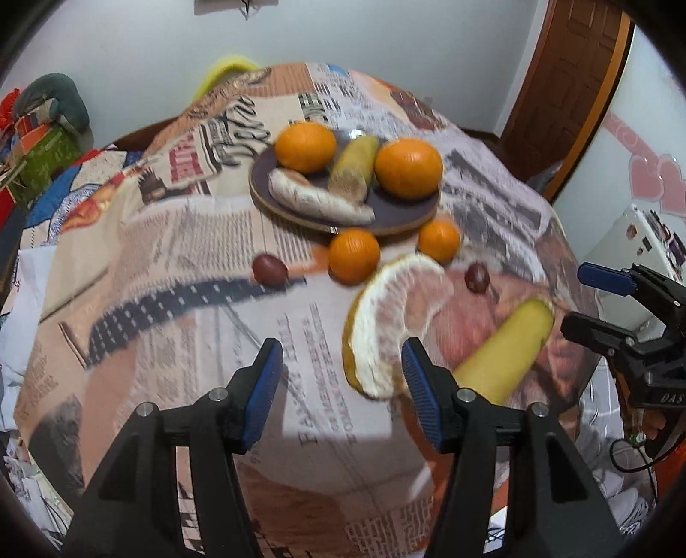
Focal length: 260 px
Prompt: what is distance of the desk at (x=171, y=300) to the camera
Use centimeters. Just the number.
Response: 14.9

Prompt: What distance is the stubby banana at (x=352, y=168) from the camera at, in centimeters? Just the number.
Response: 22.0

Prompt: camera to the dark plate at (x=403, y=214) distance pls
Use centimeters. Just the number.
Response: 23.4

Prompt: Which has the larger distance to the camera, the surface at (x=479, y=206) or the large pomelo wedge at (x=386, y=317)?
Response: surface at (x=479, y=206)

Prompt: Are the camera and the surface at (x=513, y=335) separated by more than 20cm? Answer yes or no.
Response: no

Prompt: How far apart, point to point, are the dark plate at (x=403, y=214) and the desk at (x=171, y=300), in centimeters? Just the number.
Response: 20.3

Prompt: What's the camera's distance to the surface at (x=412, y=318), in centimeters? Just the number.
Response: 16.1

